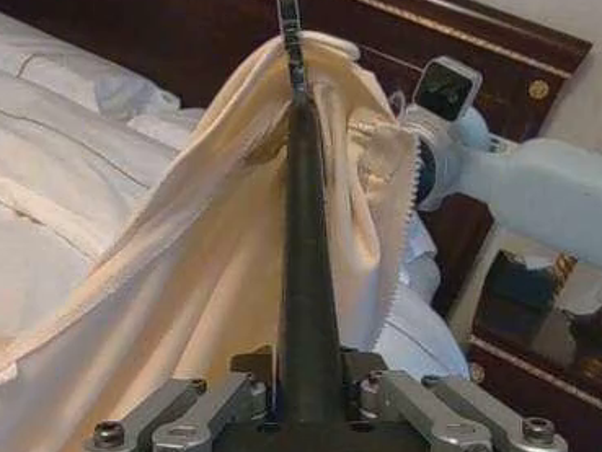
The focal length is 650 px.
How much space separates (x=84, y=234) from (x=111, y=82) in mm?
1002

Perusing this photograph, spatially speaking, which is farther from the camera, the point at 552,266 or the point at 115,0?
the point at 115,0

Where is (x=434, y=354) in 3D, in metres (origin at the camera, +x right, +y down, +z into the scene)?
(0.175, 0.170, 0.858)

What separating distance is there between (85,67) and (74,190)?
38.19 inches

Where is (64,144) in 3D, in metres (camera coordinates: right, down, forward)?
(-0.368, -0.127, 0.980)

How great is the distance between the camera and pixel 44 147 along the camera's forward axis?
37.28 inches

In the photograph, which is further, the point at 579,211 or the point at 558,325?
the point at 558,325

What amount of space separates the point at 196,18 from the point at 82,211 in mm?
1186

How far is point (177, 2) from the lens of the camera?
6.164 ft

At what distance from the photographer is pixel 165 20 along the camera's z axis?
1.899m

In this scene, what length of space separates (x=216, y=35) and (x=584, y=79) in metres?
0.997

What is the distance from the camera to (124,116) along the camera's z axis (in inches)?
66.96

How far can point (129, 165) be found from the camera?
1024 mm

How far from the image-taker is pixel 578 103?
1629 millimetres

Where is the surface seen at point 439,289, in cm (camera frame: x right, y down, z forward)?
(37.4, 17.2, 176.3)

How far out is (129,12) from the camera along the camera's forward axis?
6.343ft

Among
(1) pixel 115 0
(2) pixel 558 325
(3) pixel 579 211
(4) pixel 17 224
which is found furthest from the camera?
(1) pixel 115 0

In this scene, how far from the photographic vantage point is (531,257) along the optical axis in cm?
155.8

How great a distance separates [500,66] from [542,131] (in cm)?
19.7

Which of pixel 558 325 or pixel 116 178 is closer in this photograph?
pixel 116 178

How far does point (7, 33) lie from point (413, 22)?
3.671 feet

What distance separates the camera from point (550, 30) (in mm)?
1599

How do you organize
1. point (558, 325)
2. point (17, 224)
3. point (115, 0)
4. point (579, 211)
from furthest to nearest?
point (115, 0) > point (558, 325) > point (17, 224) > point (579, 211)
